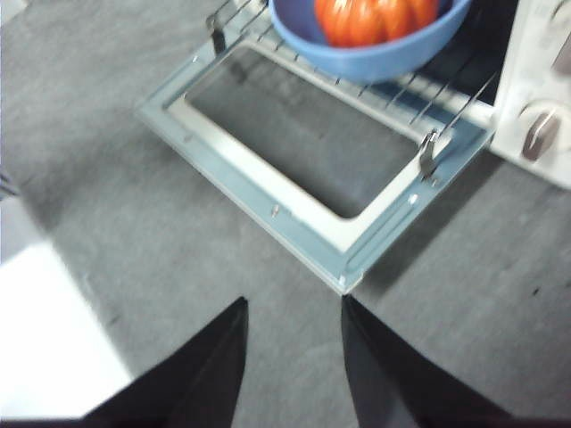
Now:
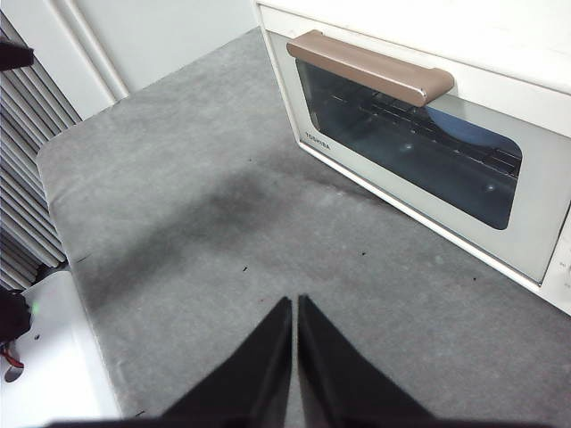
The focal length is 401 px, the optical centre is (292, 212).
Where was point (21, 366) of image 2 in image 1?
out of view
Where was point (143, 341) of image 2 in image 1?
[107, 253]
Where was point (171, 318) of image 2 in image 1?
[132, 227]
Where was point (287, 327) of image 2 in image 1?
on the gripper
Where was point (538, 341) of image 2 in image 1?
[494, 196]
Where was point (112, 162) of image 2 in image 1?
[38, 74]
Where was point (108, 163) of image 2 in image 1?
[33, 76]
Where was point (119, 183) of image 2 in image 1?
[49, 96]
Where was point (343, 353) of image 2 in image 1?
on the gripper
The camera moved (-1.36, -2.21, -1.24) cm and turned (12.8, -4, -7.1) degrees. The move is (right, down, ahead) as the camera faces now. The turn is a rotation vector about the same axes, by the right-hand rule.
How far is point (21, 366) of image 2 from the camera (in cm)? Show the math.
In image 1: out of view, so can't triangulate
Estimated depth ≈ 40.4 cm
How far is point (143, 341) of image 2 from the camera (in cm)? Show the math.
In image 1: (107, 253)
Lens distortion: small
Without the rotation = (107, 253) rotated by (-12.8, 4, 7.1) degrees = (124, 322)
Shift in x = 124 − 143 = -19 px
Pixels from centre = 124 − 292 = -168 px
Depth = (focal length × move right − pixels from centre × move ahead) / shift = (401 × (-1.36) − (-168) × (-1.24)) / (-19) = (-545.36 − 208.32) / (-19) = -753.68 / (-19) = 39.7 cm
